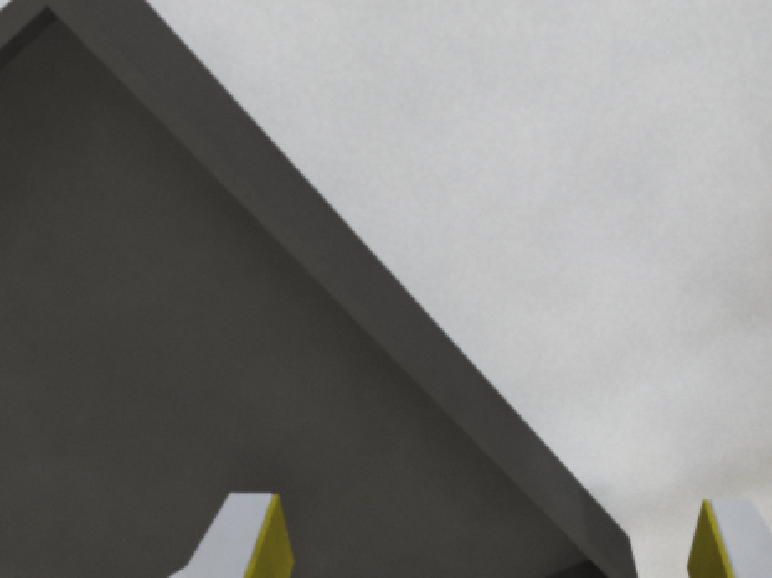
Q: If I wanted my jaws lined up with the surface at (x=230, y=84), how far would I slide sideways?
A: 3.3 centimeters to the left.
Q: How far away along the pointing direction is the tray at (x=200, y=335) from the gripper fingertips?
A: Something like 0.6 centimeters.
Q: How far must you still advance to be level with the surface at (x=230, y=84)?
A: Still 0.8 centimeters.
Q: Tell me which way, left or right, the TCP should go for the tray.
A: My answer: left.
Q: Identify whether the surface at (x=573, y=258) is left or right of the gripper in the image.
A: Right, as far as I can tell.
